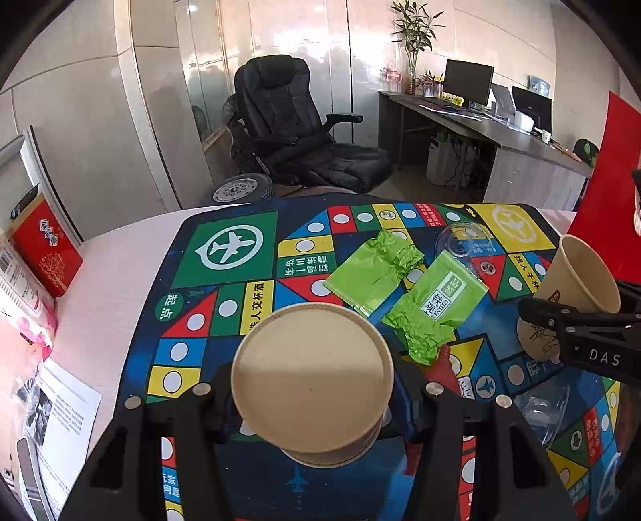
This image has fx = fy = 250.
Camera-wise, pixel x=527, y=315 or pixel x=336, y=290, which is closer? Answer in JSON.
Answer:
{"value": "pixel x=527, y=315"}
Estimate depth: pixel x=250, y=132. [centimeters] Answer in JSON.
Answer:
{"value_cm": 113.6}
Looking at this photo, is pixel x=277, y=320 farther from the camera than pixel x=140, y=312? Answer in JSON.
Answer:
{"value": false}
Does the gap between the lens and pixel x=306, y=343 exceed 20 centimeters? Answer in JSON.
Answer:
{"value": false}
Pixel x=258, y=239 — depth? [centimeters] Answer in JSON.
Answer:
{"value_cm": 28.6}
